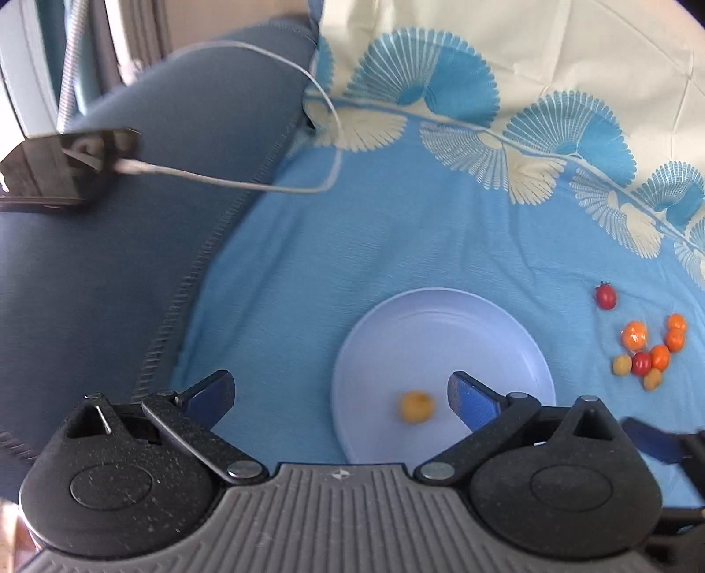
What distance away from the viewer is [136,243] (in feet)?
0.606

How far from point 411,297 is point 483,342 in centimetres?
8.0

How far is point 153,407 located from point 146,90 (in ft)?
0.981

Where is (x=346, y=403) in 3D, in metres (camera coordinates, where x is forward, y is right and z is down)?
(0.232, 0.002, 0.079)

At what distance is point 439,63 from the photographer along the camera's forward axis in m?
0.412

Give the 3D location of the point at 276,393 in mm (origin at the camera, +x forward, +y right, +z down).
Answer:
(248, -53, 78)

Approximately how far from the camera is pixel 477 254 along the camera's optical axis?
34.6 cm

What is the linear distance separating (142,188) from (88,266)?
0.217 ft

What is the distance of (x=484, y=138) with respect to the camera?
1.529 ft

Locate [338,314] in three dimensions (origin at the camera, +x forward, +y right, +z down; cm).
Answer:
(29.2, -0.5, 1.8)

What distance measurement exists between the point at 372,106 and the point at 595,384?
0.515 m

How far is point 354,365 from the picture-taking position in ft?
0.817

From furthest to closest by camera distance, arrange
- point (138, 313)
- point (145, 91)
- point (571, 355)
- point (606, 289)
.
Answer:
point (606, 289), point (571, 355), point (145, 91), point (138, 313)

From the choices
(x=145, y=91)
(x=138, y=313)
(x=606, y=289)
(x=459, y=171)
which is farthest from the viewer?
(x=459, y=171)

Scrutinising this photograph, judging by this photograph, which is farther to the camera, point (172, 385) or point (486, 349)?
point (486, 349)

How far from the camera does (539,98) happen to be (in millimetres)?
403

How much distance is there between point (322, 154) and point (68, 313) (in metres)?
0.380

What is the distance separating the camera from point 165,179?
201 mm

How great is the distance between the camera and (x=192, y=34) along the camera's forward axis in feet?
1.893

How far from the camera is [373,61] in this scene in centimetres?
42.1

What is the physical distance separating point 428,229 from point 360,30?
1.124 ft

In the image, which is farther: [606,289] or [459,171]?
[459,171]

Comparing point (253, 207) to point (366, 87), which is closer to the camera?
point (253, 207)
